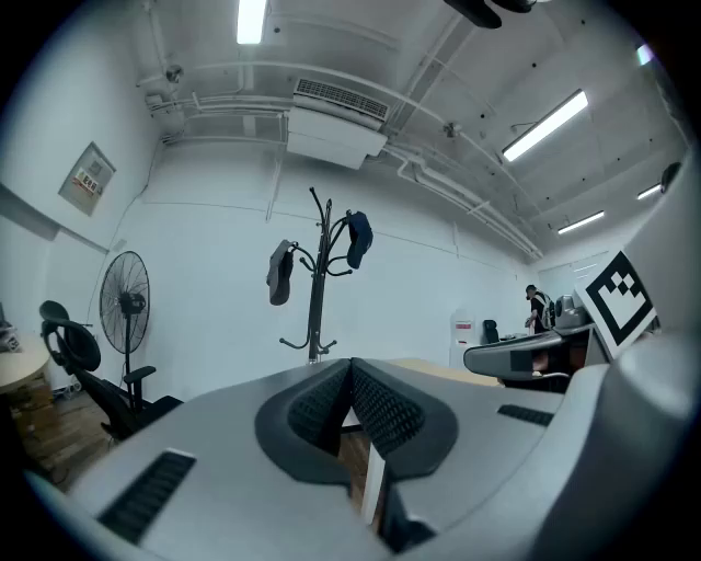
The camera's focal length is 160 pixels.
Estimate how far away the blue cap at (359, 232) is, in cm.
80.9
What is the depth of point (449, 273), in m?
2.313
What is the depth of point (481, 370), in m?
0.127
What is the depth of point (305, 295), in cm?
153.5
